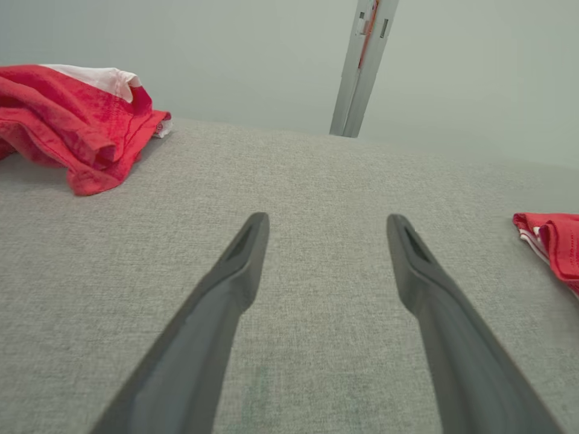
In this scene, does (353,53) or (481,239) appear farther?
(353,53)

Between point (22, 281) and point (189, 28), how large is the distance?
1.826 feet

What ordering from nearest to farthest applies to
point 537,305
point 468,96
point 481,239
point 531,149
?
1. point 537,305
2. point 481,239
3. point 468,96
4. point 531,149

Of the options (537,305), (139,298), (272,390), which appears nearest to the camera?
(272,390)

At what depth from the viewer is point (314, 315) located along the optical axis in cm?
17.8

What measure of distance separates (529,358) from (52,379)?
0.863 feet

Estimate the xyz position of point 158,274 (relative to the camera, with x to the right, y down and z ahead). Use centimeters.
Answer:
(-7.9, 3.5, 18.9)

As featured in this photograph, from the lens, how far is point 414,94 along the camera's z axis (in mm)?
651

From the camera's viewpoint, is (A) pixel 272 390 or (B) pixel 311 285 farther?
(B) pixel 311 285

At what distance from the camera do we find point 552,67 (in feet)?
1.993

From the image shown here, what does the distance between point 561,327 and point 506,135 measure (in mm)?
725

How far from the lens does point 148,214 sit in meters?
0.226

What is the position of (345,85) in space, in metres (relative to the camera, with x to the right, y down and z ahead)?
(0.126, -0.297, 0.636)

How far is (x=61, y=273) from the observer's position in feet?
0.600

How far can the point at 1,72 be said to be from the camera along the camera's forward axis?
249 mm

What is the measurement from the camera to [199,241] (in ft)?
0.692

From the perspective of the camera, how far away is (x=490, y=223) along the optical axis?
0.267m

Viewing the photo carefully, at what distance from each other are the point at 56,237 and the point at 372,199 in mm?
244

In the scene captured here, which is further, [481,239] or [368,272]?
[481,239]

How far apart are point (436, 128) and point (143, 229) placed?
72.6cm

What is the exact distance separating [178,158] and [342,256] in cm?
18.6

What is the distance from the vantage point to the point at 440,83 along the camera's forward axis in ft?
2.076

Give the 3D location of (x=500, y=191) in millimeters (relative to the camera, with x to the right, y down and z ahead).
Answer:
(255, -31, 326)
